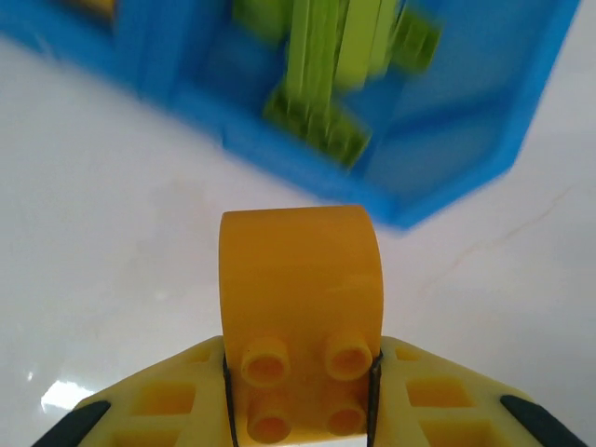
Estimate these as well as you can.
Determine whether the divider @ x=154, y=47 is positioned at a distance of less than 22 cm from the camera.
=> yes
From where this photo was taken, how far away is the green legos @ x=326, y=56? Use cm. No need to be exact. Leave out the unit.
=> 20
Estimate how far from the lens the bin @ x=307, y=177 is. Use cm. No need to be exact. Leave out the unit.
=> 19
